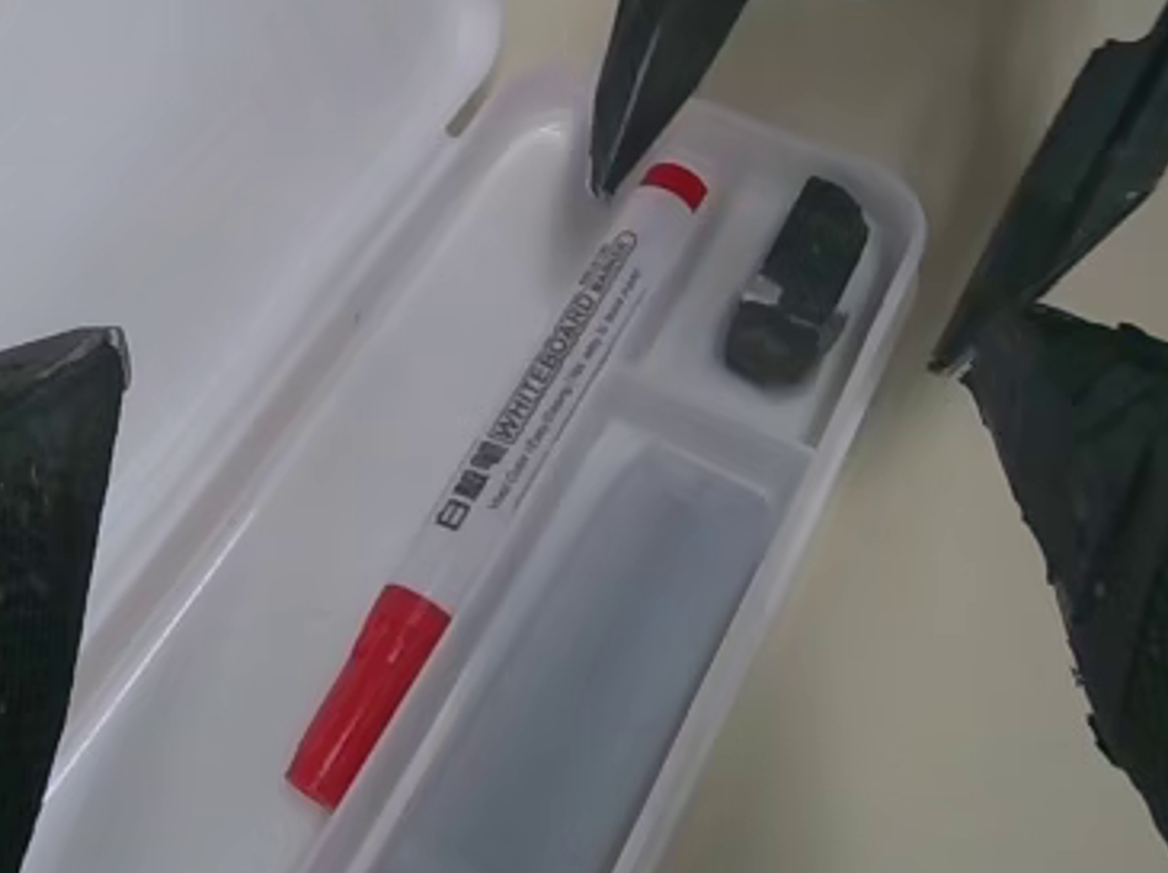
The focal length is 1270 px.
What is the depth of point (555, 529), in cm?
22.0
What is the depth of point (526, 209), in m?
0.270
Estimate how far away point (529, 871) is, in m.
0.187
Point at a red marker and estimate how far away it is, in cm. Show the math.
Location: (644, 244)
Endpoints: (302, 792), (689, 171)
Span in the image = √((689 − 302)² + (792 − 171)²) = 732 px
Physical span ≈ 13.5 cm
Distance from the camera = focal length × physical span ÷ span in the image = 1270 × 13.5 ÷ 732 = 23.4 cm
